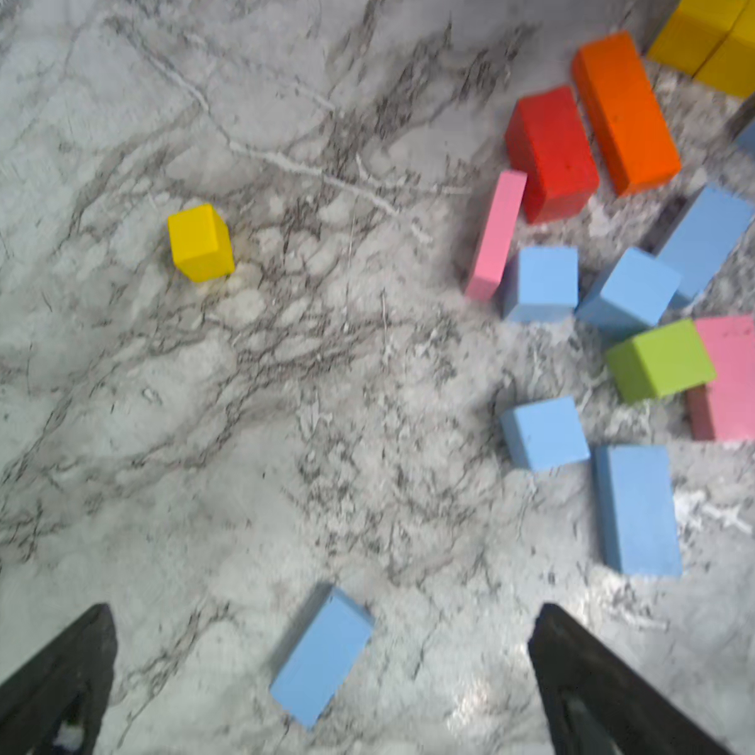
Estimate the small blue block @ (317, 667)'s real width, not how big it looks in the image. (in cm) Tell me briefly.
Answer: A grasp on the small blue block @ (317, 667) requires a jaw opening of about 2.9 cm.
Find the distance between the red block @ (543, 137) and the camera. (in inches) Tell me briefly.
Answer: The range from the camera to the red block @ (543, 137) is 9.0 in.
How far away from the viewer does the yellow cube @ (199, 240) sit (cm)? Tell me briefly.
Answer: The range from the camera to the yellow cube @ (199, 240) is 25.0 cm.
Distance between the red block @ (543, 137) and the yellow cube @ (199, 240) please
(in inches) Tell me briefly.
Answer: The straight-line distance between the red block @ (543, 137) and the yellow cube @ (199, 240) is 7.8 in.
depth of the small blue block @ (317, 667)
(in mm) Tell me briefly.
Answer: The range from the camera to the small blue block @ (317, 667) is 219 mm.
